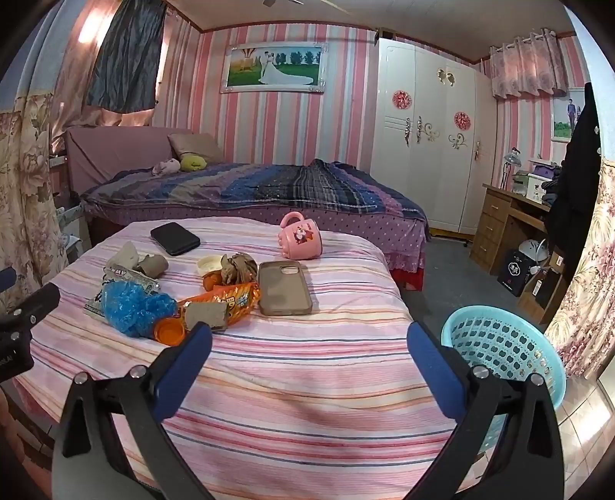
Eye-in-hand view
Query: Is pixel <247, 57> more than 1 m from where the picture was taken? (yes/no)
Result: yes
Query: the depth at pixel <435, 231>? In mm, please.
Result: 2387 mm.
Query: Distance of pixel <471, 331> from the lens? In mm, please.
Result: 336 mm, roughly.
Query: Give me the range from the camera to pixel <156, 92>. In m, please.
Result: That's 1.549 m.
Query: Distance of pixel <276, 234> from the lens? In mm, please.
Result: 554 mm or so.
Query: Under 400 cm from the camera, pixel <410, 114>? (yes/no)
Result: yes
